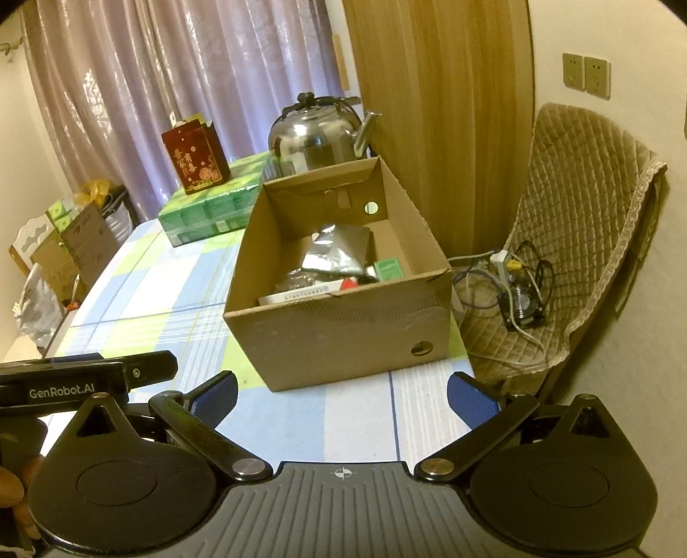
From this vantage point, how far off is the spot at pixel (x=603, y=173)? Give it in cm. I'd estimate 46.4 cm.
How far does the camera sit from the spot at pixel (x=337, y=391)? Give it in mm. Depth: 363 mm.
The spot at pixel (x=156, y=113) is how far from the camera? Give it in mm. It's 1267 mm away.
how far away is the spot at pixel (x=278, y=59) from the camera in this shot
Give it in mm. Somewhere near 1238 mm.
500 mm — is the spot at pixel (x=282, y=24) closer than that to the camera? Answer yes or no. No.
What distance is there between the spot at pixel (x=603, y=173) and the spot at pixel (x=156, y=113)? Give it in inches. 72.5 in or so.
